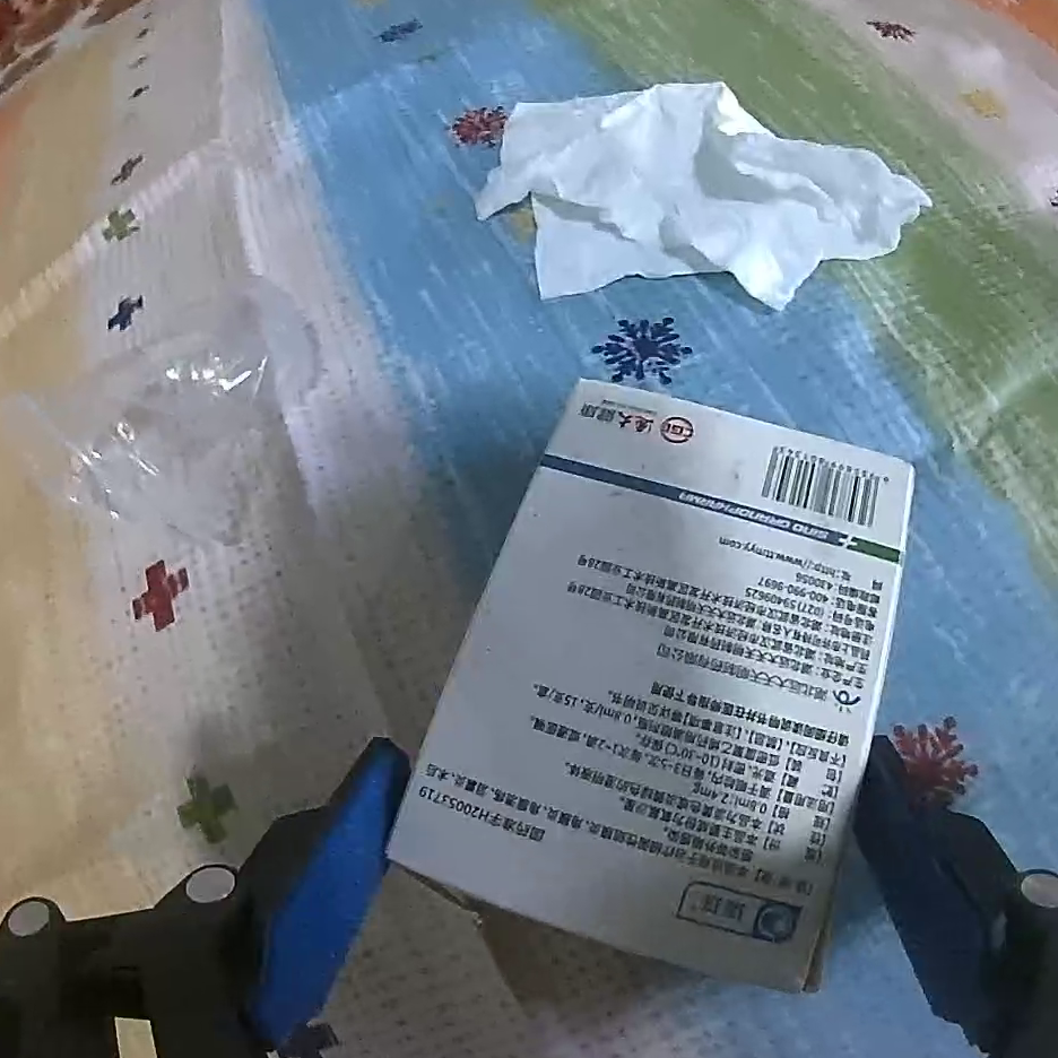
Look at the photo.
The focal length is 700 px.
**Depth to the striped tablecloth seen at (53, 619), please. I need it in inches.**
5.8 in

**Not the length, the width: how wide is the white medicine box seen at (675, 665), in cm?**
6.9 cm

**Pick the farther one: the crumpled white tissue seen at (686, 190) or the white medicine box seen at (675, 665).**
the crumpled white tissue

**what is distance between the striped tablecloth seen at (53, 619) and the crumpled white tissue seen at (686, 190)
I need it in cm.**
21.8 cm

